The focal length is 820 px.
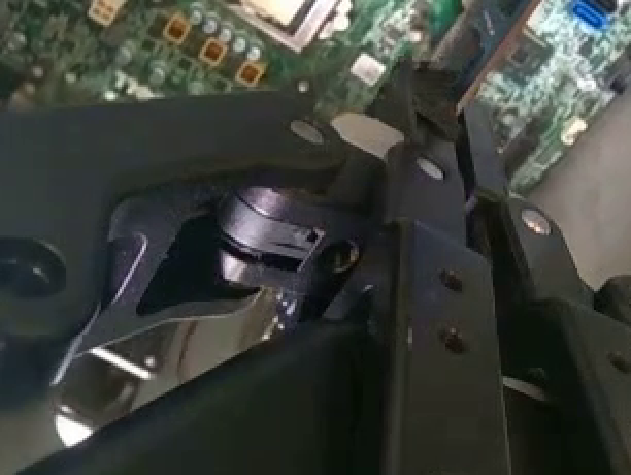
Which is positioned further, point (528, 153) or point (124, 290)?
point (528, 153)

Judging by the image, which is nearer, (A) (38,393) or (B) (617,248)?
(A) (38,393)

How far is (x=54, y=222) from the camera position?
78 mm

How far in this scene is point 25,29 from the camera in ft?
1.239

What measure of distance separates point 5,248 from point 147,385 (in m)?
0.249

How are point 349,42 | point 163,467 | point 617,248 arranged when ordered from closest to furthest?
point 163,467 → point 617,248 → point 349,42

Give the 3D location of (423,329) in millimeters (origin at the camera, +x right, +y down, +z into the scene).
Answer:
(11, 9, 82)

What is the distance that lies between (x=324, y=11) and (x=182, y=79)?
0.253ft

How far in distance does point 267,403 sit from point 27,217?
27 millimetres

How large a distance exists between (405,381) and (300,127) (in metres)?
0.048

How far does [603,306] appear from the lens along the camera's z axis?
0.111 meters

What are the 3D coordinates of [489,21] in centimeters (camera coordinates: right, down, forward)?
(3.4, -4.2, 15.2)

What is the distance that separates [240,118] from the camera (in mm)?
106

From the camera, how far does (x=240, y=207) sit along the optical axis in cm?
10.5

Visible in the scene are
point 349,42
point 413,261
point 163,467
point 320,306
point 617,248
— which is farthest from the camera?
point 349,42

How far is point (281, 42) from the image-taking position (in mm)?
360

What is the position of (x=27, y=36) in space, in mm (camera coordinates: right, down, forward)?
(-130, -92, 379)

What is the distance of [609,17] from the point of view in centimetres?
33.7

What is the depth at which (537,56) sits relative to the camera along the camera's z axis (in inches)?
13.84

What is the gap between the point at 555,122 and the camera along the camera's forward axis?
0.369 meters

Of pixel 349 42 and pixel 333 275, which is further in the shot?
pixel 349 42
